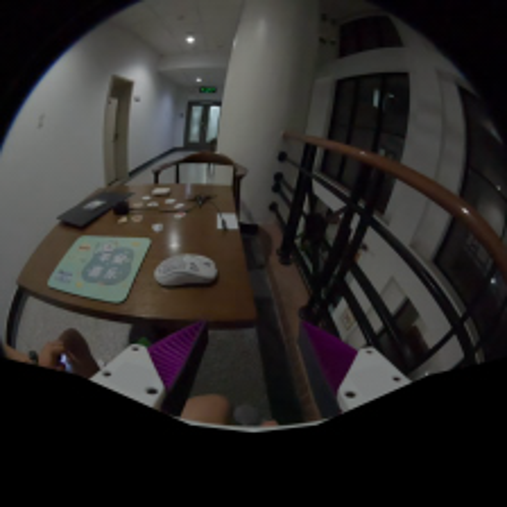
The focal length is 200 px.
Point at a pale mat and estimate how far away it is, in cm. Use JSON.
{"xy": [98, 268], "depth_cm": 33.9}
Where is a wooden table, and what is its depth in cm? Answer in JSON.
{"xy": [136, 295], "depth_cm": 31.4}
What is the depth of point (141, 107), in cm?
281.0
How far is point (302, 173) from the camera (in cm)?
117.4
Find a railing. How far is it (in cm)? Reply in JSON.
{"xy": [340, 227], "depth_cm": 77.5}
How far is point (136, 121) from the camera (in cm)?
288.6
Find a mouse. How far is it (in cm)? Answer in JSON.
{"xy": [186, 270], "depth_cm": 34.7}
